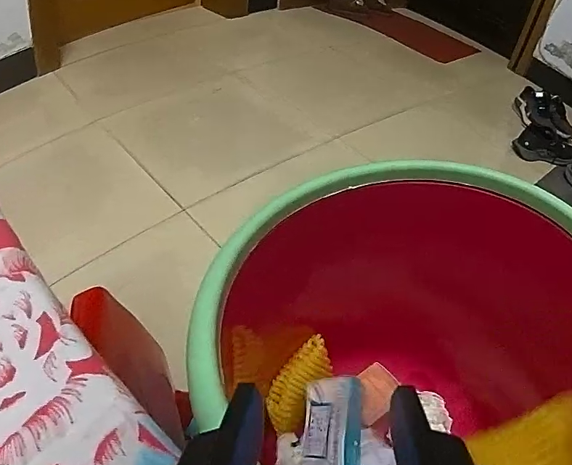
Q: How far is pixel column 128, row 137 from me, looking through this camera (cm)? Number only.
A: 116.3
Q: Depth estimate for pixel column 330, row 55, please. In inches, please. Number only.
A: 65.0
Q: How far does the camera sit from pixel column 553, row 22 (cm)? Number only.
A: 164.1
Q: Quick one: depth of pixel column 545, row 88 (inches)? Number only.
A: 71.7
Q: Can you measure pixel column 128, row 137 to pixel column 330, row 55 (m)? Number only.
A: 0.882
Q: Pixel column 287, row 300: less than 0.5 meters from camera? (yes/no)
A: Yes.
